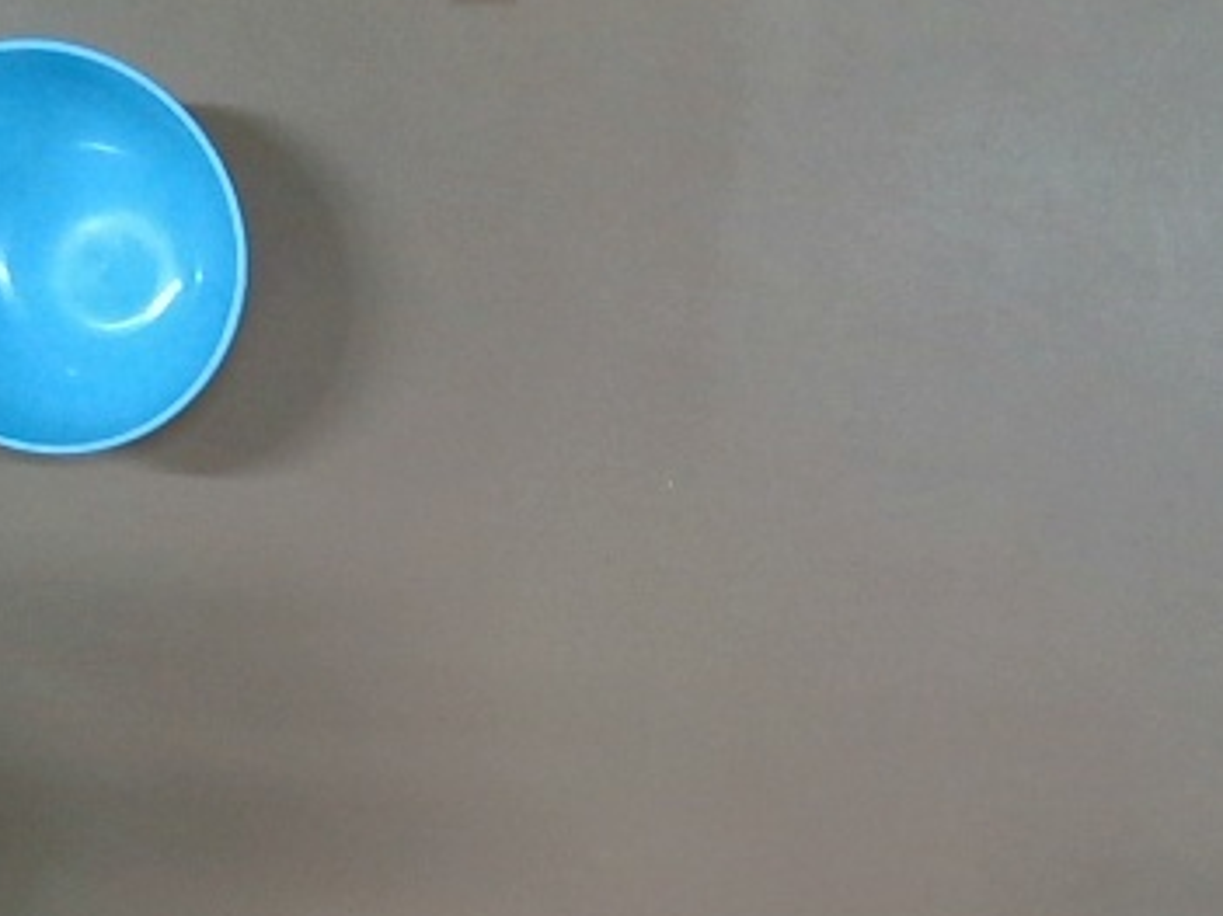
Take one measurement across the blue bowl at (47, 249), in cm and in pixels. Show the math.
Actual size ≈ 13.4 cm
Opposite edges: (45, 43), (45, 451)
Size in the image = 451 − 43 = 408 px
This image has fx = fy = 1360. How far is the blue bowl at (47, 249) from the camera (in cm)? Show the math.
Distance from the camera = focal length × actual size ÷ size in the image = 1360 × 13.4 ÷ 408 = 44.7 cm
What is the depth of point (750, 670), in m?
0.540
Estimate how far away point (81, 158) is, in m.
0.482
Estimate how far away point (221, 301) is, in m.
0.475
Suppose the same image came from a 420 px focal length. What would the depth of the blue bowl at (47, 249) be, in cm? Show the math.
Distance from the camera = focal length × actual size ÷ size in the image = 420 × 13.4 ÷ 408 = 13.8 cm
